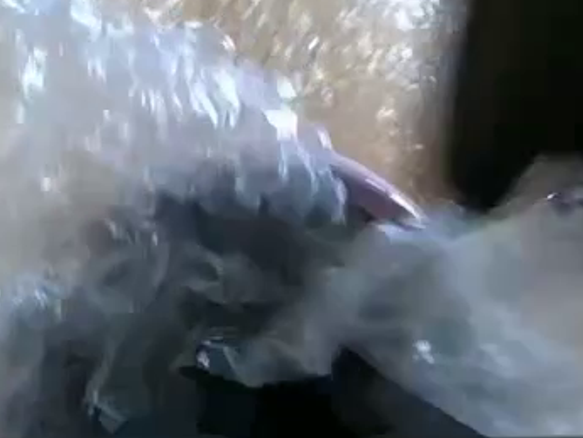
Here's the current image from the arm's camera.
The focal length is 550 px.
1. Measured from the camera, is point (105, 43) farther than the bubble wrap at (274, 342)? Yes or no?
Yes
2. Is point (374, 68) further back in the scene than point (78, 71)? Yes or no?
Yes
3. How distant is point (78, 71) from the bubble wrap at (274, 342)? (Unit: centimeters) Digits only.
9.1
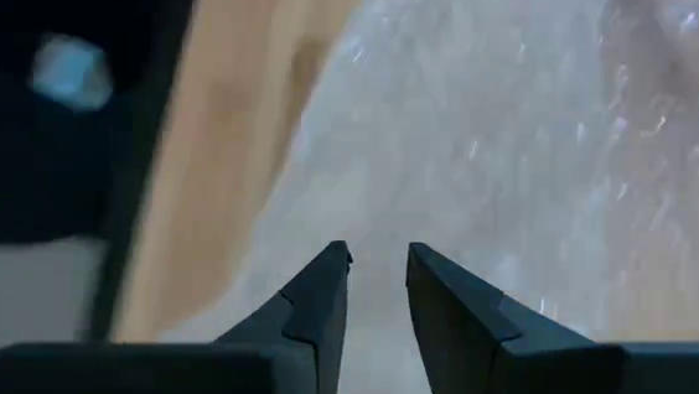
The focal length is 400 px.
4. Is point (331, 388) further back in the scene than the bubble wrap at (513, 134)? Yes or no?
No
5. How distant is the bubble wrap at (513, 134) from point (647, 294)? (Unit: centimeters) Digits only.
8.1
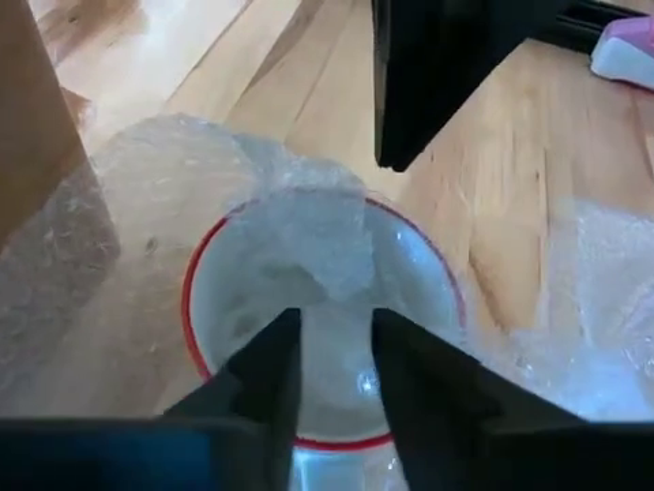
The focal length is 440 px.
6. Is the bubble wrap at (63, 300) further back in the scene than point (391, 318)? Yes or no?
Yes
7. How distant is point (116, 162) from the bubble wrap at (63, 300)? (Unit: centimeters) Digits only.
10.6
